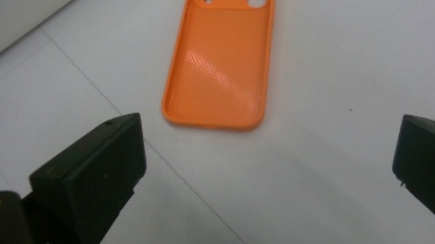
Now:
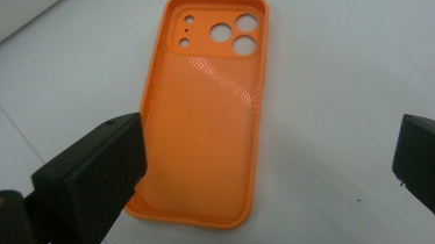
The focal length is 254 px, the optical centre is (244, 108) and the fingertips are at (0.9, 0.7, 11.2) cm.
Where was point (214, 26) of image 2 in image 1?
out of view
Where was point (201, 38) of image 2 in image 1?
out of view
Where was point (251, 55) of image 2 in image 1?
[262, 7]
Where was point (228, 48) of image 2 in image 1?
[243, 2]
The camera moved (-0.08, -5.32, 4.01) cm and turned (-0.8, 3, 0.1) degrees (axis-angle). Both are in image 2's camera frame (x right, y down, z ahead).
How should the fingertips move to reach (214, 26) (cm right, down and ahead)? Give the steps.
In image 1: out of view, so can't triangulate
Depth by eye ≈ 18.9 cm
Right of the camera = (x - centre x) × depth / focal length = (214 - 244) × 18.9 / 254 = -2.2 cm
Down from the camera = (y - centre y) × depth / focal length = (26 - 108) × 18.9 / 254 = -6.1 cm
From the fingertips = (right, down, depth) - fingertips = (-2.2, -6.1, 18.9) - (0.9, 0.7, 11.2) = (-3.1, -6.8, 7.7) cm
Between the fingers? no
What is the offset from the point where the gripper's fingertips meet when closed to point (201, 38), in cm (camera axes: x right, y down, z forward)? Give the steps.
In image 1: out of view, so can't triangulate
Depth by eye ≈ 18.5 cm
Right of the camera = (x - centre x) × depth / focal length = (201 - 244) × 18.5 / 254 = -3.1 cm
Down from the camera = (y - centre y) × depth / focal length = (38 - 108) × 18.5 / 254 = -5.1 cm
From the fingertips = (right, down, depth) - fingertips = (-3.1, -5.1, 18.5) - (0.9, 0.7, 11.2) = (-4.0, -5.8, 7.3) cm
Between the fingers? no
